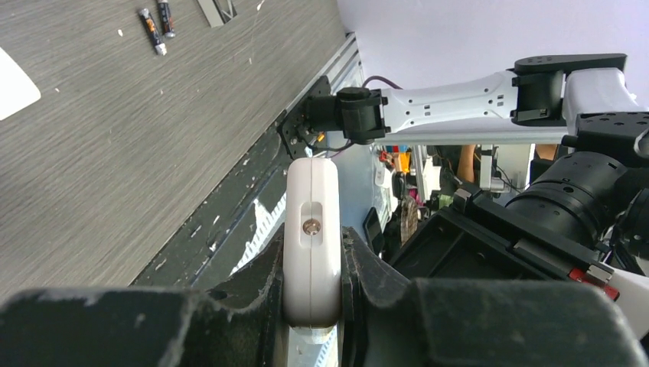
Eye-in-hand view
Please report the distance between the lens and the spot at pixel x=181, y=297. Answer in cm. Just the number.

3.3

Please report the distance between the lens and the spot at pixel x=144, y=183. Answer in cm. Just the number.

32.9

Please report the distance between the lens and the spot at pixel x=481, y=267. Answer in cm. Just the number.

19.8

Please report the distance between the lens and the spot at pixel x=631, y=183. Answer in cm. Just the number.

22.5

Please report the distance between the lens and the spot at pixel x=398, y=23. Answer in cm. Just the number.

73.2

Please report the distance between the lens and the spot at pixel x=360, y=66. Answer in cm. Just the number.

83.7

